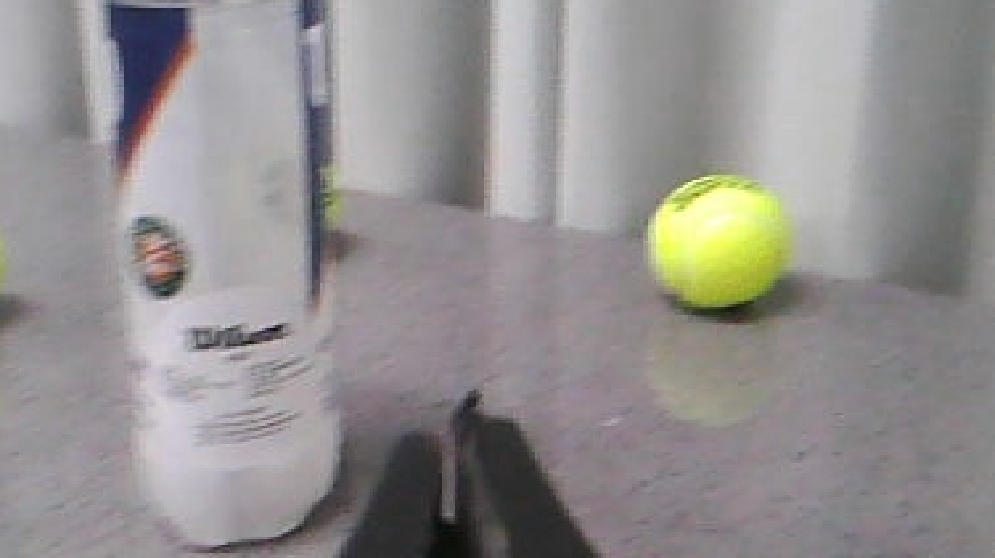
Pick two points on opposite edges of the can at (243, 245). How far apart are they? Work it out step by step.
Actual span ≈ 6.9 cm
Edges: (122, 251), (323, 242)
Apparent span = √((323 - 122)² + (251 - 242)²) = 201 px
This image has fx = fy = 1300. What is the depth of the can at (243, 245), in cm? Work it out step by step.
Depth = focal length × actual span / apparent span = 1300 × 6.9 / 201 = 44.6 cm
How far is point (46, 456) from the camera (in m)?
0.548
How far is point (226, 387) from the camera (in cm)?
45.5
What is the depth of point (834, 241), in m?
0.693
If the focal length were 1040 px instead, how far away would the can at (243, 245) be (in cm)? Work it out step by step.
Depth = focal length × actual span / apparent span = 1040 × 6.9 / 201 = 35.7 cm
